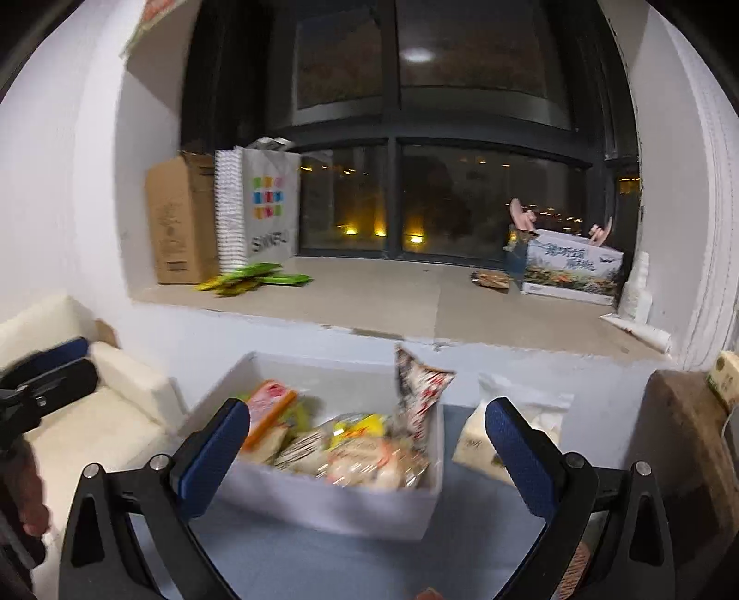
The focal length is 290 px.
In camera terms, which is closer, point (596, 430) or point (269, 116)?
point (596, 430)

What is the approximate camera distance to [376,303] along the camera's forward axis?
1.896ft

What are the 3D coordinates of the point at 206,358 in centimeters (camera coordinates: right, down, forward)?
(-39.4, 9.8, 62.9)

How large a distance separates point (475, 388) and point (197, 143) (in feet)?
4.299

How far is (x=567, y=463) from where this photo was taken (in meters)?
0.064

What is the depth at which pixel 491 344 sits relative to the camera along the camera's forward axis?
1.372 ft

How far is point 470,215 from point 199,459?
3.100ft

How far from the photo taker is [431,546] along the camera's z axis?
240mm

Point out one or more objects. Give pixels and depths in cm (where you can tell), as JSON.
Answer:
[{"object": "white bag", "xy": [476, 446], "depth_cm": 32.1}, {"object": "round rice-cracker bag", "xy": [370, 466], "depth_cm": 25.8}, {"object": "cream cushion", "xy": [93, 406]}, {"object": "upright dark patterned bag", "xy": [418, 393], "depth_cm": 30.9}]

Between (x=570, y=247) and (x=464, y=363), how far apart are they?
1.470 ft

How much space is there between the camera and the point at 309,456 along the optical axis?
322 millimetres

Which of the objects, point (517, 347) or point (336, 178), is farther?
point (336, 178)

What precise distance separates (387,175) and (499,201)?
0.377 meters

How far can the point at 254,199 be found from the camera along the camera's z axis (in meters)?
0.766

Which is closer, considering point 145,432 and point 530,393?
point 530,393

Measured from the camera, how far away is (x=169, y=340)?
66.1 cm

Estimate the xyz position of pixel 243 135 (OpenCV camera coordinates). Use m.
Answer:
(-0.537, -0.819, 0.987)

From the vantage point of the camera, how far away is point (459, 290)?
659 millimetres
